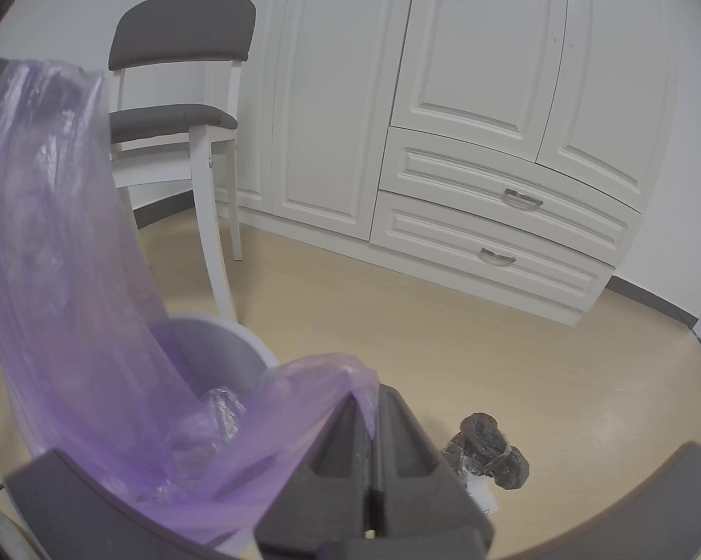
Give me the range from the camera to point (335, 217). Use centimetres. Approximately 75.7 centimetres.
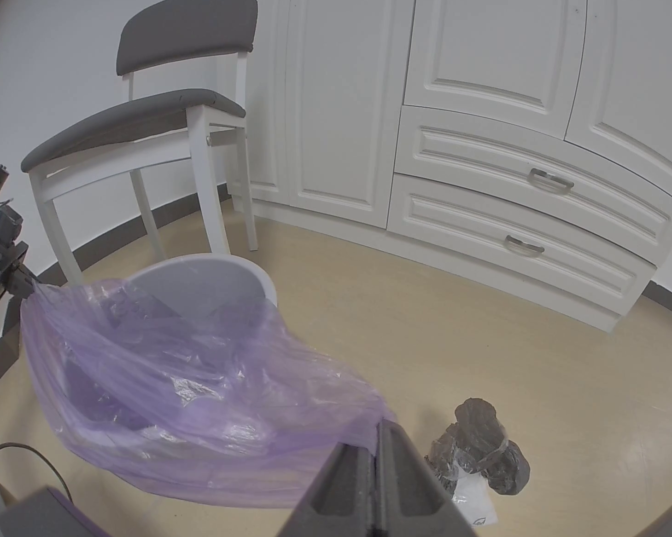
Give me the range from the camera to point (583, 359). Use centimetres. Approximately 37.2 centimetres.
